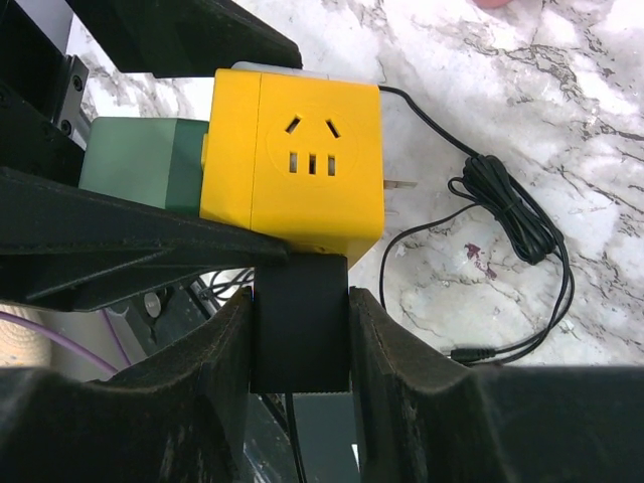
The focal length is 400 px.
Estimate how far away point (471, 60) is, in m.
0.217
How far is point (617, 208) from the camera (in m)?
0.189
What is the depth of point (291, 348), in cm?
13.4
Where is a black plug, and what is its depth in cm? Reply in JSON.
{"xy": [299, 322], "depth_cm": 13.7}
